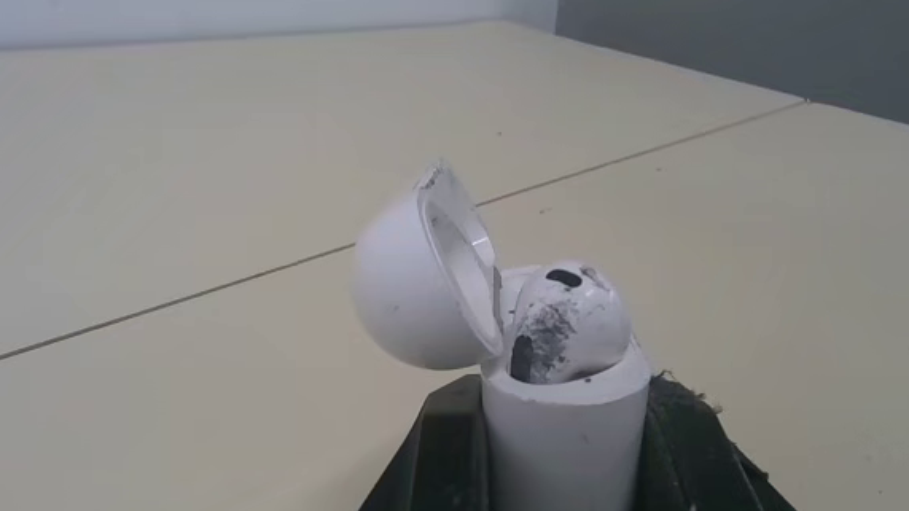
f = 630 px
the white earbud at pixel <570, 322>_width (m) ... 0.014
distance from camera to the lid at pixel <425, 274> (m) ... 0.066
the white earbud at pixel <570, 322> distance to camera (m) ... 0.070
